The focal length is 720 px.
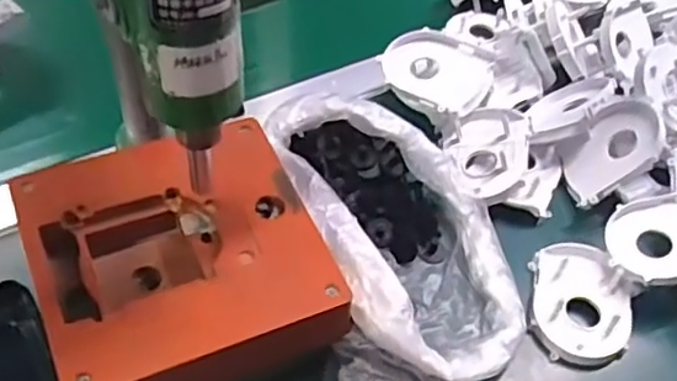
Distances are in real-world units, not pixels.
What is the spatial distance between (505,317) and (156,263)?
0.715ft

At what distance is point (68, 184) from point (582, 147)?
1.183 feet

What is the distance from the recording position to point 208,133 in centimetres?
34.3

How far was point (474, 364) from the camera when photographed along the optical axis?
0.417 metres

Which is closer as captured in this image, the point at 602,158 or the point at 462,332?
the point at 462,332

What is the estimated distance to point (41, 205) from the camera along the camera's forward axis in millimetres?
411

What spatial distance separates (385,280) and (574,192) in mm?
198

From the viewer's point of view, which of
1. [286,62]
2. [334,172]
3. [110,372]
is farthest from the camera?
[286,62]

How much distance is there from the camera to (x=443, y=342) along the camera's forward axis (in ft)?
1.464

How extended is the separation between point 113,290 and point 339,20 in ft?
3.380

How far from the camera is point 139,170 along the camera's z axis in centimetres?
43.1

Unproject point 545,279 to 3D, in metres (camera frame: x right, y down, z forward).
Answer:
(0.141, 0.060, 0.482)

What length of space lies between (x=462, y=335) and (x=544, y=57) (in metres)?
0.253

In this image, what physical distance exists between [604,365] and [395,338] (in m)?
0.152

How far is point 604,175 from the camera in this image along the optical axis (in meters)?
0.516

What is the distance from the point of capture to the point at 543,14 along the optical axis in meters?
0.579

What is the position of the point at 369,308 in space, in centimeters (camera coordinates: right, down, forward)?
(1.8, 6.7, 40.6)

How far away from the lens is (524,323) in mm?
458

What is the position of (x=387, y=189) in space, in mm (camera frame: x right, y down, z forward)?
(36, -1, 522)

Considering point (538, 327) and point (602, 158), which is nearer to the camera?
point (538, 327)

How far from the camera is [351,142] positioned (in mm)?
516

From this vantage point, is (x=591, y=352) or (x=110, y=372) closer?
(x=110, y=372)

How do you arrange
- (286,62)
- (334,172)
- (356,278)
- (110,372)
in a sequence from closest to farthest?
(110,372) < (356,278) < (334,172) < (286,62)
